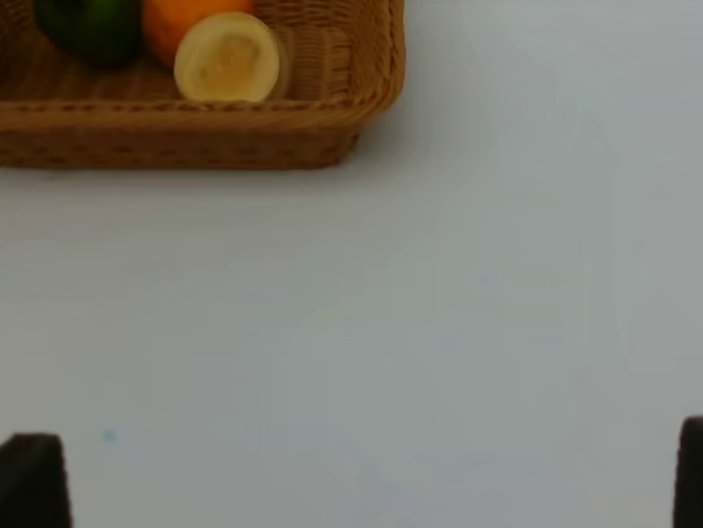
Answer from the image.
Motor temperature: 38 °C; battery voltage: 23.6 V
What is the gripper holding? The gripper isn't holding anything; its fingers are apart with nothing between them.
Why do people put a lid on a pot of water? A lid traps heat, so the water boils faster.
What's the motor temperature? 38 °C
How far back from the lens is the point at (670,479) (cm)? 39.0
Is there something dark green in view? Yes, there is.
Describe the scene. A brown woven basket sits at the top left of a plain whitish surface. Inside it are a dark green item, an orange round item and a pale yellow round item that looks like a cut fruit. Two dark gripper fingers show at the bottom corners, and there is a small blue spot on the surface.
